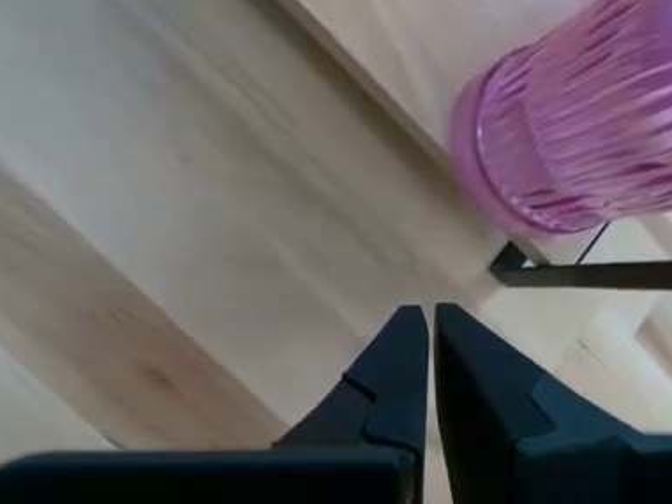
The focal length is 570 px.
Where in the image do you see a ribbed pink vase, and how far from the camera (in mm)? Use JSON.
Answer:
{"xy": [646, 90], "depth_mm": 126}

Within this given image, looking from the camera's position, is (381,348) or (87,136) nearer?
(381,348)

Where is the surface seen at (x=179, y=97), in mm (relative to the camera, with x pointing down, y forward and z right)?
(-58, 219, -59)

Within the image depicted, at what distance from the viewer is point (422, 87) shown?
0.195m

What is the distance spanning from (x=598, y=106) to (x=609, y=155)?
0.042 ft

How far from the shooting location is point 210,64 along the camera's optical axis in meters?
0.222

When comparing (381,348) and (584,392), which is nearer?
(381,348)

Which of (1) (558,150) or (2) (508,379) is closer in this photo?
(2) (508,379)

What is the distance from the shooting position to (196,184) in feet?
0.717

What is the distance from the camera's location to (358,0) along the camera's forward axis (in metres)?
0.191

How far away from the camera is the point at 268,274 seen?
223 millimetres

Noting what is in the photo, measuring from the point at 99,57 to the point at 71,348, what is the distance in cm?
10.5

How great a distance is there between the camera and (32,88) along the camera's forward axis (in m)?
0.207

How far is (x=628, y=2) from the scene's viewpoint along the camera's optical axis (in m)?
0.133

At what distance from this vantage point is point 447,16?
0.198 meters

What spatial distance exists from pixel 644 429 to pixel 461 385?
0.754 feet

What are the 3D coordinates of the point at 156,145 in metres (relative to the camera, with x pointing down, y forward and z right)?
(-0.040, 0.216, -0.066)

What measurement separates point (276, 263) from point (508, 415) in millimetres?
166
